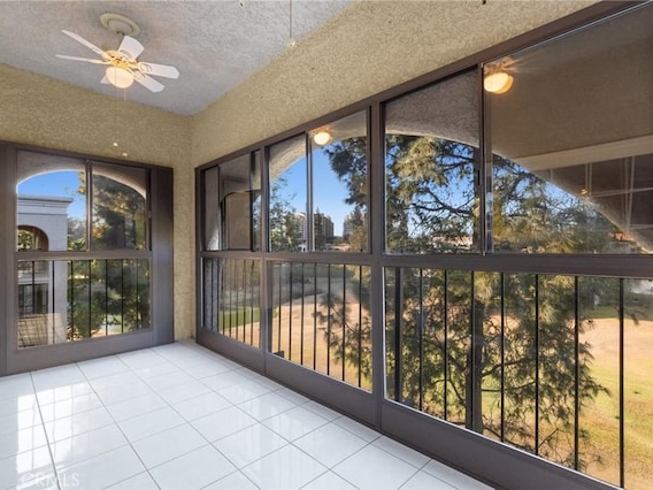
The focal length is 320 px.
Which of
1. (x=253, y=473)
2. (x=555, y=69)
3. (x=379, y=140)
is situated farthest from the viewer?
(x=379, y=140)

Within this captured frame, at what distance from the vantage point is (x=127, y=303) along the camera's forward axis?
4.24 metres

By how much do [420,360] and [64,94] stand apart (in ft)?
15.5

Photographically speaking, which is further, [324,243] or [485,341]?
[324,243]

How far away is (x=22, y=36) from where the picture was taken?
9.53ft

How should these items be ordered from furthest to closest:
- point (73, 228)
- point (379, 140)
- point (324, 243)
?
1. point (73, 228)
2. point (324, 243)
3. point (379, 140)

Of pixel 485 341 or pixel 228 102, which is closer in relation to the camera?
pixel 485 341

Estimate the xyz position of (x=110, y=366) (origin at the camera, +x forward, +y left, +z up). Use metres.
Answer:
(3.61, 2.39, -1.35)

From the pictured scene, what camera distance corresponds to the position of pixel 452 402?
2122 mm

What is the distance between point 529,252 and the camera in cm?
162

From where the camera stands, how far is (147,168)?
4263mm

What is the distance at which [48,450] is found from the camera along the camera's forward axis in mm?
2081

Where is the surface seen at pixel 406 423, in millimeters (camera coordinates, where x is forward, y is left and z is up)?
(2081, -528, -1179)

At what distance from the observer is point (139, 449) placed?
2.08 metres

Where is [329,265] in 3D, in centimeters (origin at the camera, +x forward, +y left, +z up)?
(285, -3, -18)

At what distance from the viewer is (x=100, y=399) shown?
279cm

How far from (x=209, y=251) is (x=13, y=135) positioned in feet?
7.53

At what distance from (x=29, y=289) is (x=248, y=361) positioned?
2.56 metres

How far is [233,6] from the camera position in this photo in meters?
2.49

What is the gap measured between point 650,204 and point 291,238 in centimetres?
248

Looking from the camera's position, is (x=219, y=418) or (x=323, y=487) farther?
(x=219, y=418)

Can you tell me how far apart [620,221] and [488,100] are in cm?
88

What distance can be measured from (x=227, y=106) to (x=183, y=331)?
3128mm
